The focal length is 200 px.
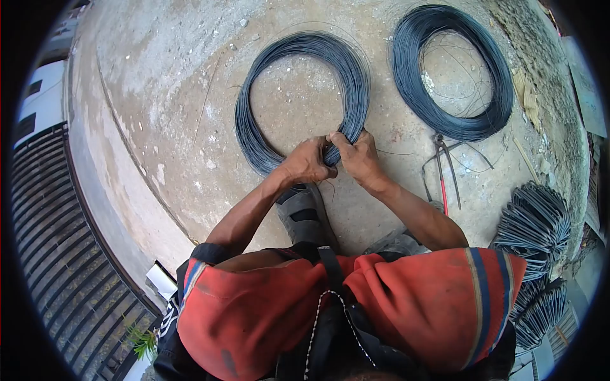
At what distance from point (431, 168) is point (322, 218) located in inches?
11.44

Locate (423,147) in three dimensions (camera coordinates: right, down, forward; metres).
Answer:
(0.250, -0.094, 0.385)

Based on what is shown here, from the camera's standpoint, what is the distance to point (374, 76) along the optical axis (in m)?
0.353

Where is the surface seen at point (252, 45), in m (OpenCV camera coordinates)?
(-0.148, -0.351, 0.368)

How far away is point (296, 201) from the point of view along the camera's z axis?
0.433 meters

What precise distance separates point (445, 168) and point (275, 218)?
1.503ft

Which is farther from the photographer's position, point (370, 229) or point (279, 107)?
point (370, 229)

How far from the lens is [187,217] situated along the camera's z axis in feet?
2.016

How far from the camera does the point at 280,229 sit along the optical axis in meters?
0.534

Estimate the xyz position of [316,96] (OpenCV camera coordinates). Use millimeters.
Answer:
(8, -202, 397)

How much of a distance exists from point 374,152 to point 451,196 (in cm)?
28.1

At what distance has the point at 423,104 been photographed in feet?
1.076

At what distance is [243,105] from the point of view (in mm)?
405

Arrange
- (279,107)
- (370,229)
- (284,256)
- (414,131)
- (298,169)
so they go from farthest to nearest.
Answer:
(370,229) > (279,107) > (414,131) > (298,169) > (284,256)

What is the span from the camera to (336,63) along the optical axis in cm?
29.9

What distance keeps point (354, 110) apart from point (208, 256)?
31.7 cm

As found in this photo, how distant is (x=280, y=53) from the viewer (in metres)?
0.343

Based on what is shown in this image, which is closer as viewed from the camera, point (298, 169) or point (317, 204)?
point (298, 169)

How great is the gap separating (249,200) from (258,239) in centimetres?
29.4

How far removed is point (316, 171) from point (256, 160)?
0.167 m

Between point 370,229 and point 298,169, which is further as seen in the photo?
point 370,229

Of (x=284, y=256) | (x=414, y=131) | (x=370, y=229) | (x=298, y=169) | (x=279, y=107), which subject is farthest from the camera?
(x=370, y=229)

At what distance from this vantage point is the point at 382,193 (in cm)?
30.1
